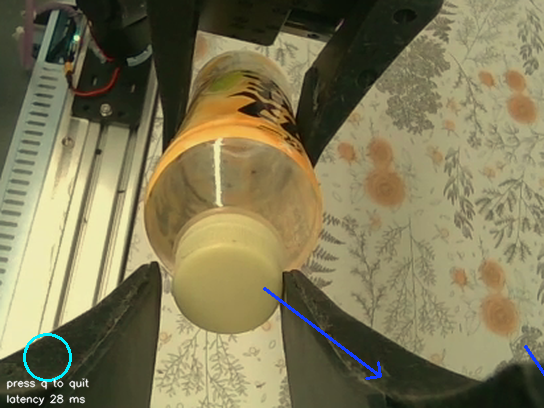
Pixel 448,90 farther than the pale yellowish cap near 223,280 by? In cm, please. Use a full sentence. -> Relative to the pale yellowish cap near 223,280, pixel 448,90 is further back by 50.7 centimetres.
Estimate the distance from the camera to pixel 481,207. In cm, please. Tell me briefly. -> From the lens, pixel 481,207 is about 59.1 centimetres away.
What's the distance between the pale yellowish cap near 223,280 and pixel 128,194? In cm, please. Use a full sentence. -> As the crow flies, the pale yellowish cap near 223,280 to pixel 128,194 is 39.1 centimetres.
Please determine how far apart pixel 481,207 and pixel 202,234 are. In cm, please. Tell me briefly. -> The 3D distance between pixel 481,207 and pixel 202,234 comes to 51.5 centimetres.
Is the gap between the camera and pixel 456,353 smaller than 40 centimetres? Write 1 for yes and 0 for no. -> 0
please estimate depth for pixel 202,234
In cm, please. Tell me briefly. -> The camera depth at pixel 202,234 is 13.9 centimetres.
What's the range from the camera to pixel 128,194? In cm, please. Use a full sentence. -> From where the picture was taken, pixel 128,194 is about 50.3 centimetres away.
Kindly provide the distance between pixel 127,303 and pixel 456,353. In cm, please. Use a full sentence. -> The vector from pixel 127,303 to pixel 456,353 has a length of 48.0 centimetres.
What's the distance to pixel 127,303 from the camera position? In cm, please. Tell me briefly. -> The distance from the camera to pixel 127,303 is 11.0 centimetres.
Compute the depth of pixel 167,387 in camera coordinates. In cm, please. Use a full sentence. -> Seen from the camera, pixel 167,387 lies at a depth of 44.8 centimetres.
